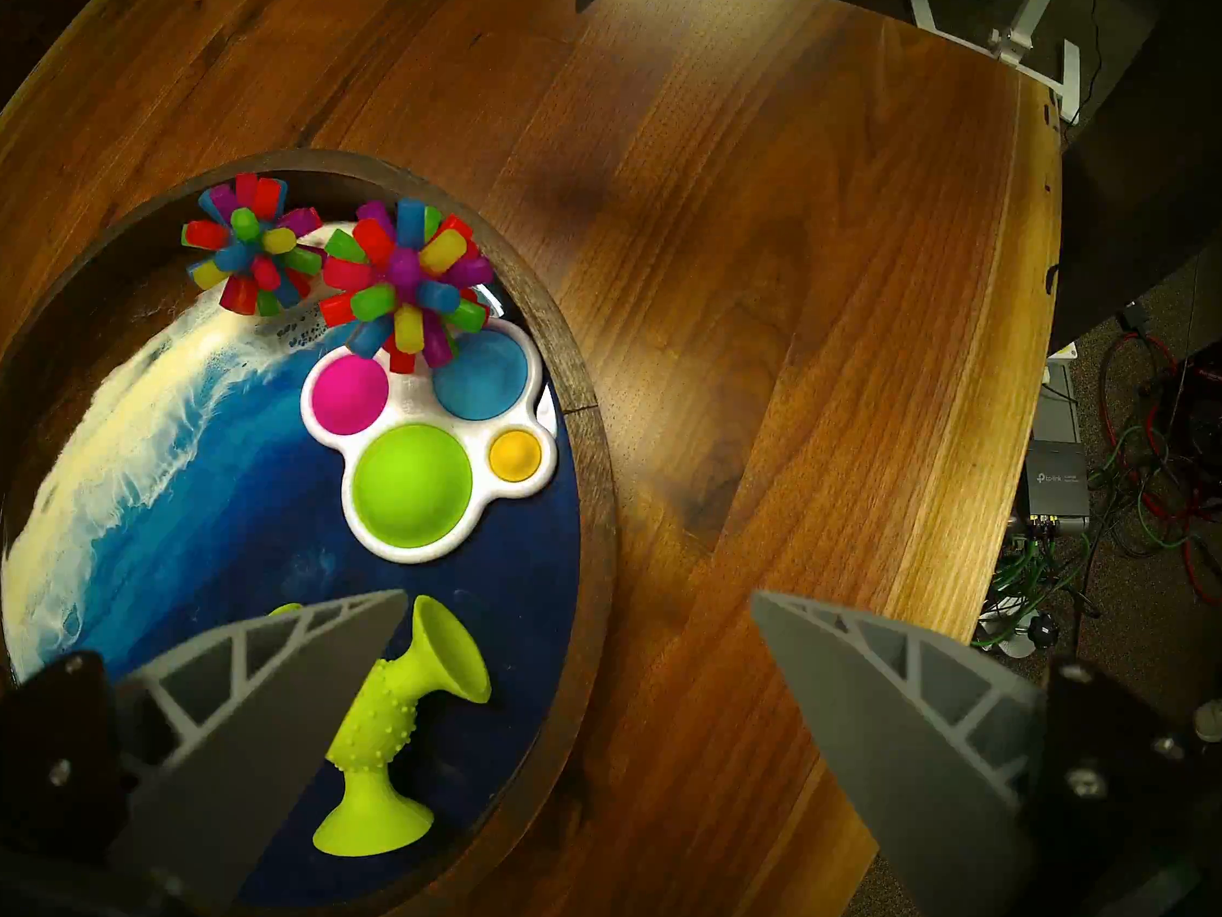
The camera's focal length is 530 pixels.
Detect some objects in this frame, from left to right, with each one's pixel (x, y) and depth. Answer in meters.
1. colorful spiky ball: [263, 267], 0.243 m
2. lime green suction toy: [371, 818], 0.189 m
3. colorful spiky ball: [407, 284], 0.209 m

